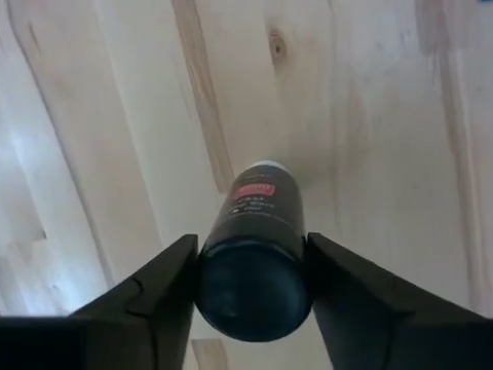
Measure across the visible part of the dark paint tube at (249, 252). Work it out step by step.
Actual size ≈ 2.7 cm
Edge pixels: (200, 258), (303, 247)
Apparent size = √((303 − 200)² + (258 − 247)²) = 104 px
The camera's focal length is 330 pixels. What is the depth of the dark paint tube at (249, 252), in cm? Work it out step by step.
Distance from the camera = focal length × actual size ÷ apparent size = 330 × 2.7 ÷ 104 = 8.6 cm
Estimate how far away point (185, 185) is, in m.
0.192
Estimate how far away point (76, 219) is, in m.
0.220
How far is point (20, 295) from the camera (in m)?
0.253
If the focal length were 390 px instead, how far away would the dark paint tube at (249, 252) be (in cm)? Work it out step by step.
Distance from the camera = focal length × actual size ÷ apparent size = 390 × 2.7 ÷ 104 = 10.1 cm
